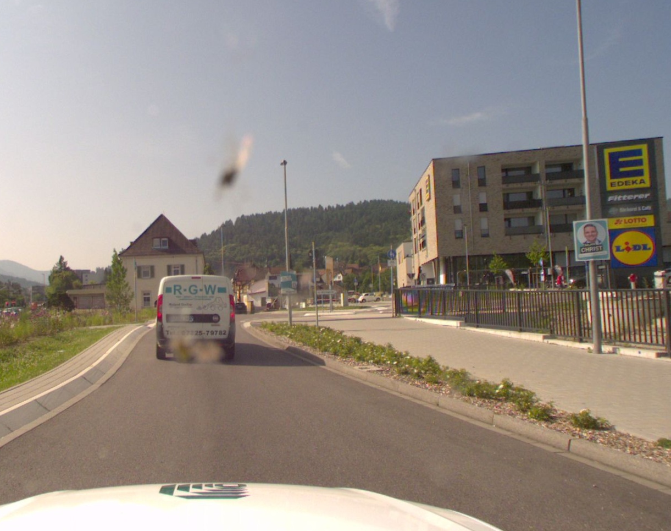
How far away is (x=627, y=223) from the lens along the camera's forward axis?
33530mm

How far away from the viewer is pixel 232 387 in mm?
7934

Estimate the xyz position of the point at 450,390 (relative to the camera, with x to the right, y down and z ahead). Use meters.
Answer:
(1.46, 1.72, 7.99)

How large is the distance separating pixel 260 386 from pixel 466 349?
6.86 metres

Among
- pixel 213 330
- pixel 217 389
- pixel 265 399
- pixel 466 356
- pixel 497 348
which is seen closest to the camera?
pixel 265 399

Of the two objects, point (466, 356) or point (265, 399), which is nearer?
point (265, 399)

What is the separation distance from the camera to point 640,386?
28.9 feet

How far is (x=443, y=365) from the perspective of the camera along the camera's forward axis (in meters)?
10.7

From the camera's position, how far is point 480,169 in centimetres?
7202

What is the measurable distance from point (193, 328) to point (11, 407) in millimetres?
5411

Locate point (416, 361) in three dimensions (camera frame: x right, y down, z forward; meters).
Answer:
(1.34, 1.76, 10.47)

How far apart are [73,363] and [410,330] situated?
40.5 feet

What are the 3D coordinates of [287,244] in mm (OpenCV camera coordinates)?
(-1993, -806, 20555)

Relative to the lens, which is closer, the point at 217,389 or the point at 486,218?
the point at 217,389

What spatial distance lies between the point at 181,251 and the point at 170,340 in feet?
208

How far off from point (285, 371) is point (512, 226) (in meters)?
65.2

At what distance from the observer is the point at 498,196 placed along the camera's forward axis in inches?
2819

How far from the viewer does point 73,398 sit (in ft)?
21.8

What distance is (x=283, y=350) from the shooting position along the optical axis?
1309 centimetres

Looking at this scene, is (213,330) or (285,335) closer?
(213,330)

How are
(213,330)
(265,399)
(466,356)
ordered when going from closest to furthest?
(265,399), (213,330), (466,356)

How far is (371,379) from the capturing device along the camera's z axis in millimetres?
9151

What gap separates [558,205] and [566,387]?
220 feet
